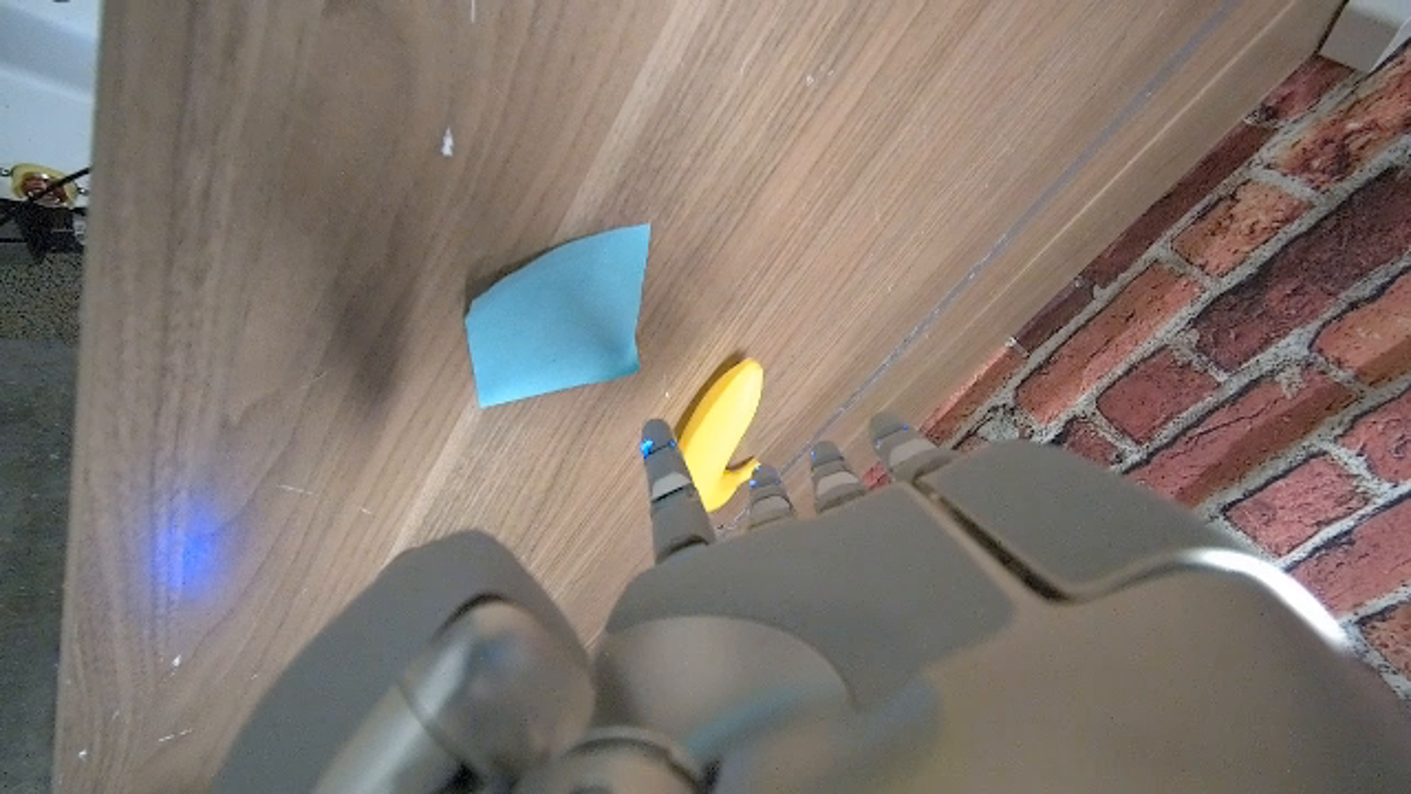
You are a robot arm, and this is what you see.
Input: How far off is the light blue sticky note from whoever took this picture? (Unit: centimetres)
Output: 20.9
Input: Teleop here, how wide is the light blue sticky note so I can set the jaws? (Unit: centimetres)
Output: 7.4
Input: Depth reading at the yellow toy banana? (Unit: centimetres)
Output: 31.5
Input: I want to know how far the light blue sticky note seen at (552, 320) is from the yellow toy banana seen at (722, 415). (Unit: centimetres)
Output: 13.7
